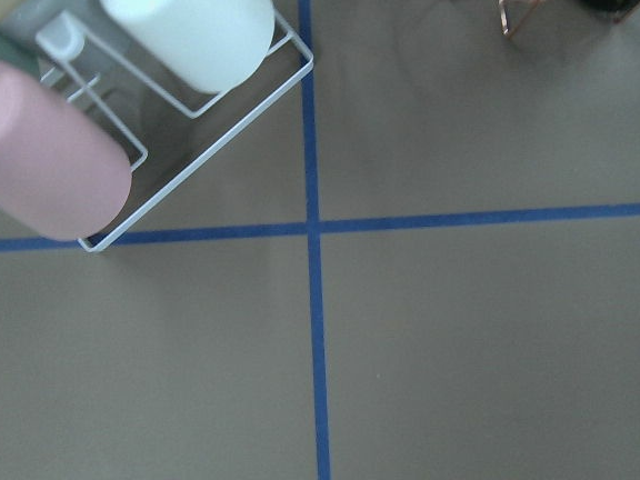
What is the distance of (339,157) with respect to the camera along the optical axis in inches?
16.21

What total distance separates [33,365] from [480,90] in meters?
0.41

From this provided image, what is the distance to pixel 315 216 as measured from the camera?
1.343 feet

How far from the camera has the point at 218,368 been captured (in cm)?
40.3

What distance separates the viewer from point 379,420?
0.40 m

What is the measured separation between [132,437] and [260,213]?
0.20 metres

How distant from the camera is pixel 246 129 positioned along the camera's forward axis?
0.41m

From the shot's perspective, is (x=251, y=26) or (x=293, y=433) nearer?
(x=251, y=26)

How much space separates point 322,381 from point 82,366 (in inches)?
7.39

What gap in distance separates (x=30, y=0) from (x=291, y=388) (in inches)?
11.87

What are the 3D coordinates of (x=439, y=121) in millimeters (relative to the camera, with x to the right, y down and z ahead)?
(95, -95, 411)

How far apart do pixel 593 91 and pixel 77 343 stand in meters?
0.46

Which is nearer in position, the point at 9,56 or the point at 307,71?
the point at 9,56

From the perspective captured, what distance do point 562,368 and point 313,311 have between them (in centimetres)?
19.6

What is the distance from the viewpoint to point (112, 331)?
0.41 meters

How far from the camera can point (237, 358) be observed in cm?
40.3

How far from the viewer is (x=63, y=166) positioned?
29.3cm

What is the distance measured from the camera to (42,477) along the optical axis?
0.40m

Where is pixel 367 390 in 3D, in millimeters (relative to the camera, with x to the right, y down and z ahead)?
(36, 116, 400)

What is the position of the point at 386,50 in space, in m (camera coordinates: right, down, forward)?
(0.053, -0.153, 0.416)
